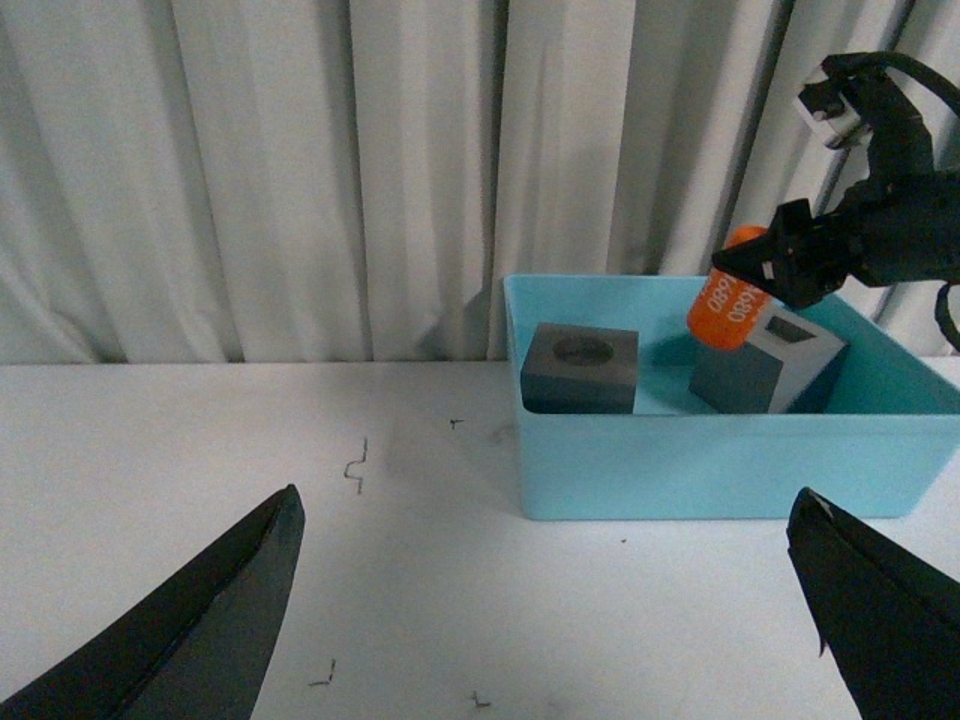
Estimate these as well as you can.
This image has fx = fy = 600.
Measured along the approach axis, the fingertips are short of the orange cylinder located at x=728, y=306 by 29.8 cm.
With the gripper as reference, the blue box located at x=671, y=461 sits to the right.
Relative to the jaws, the side-to-side position of the orange cylinder located at x=728, y=306 is 16.2 cm right.
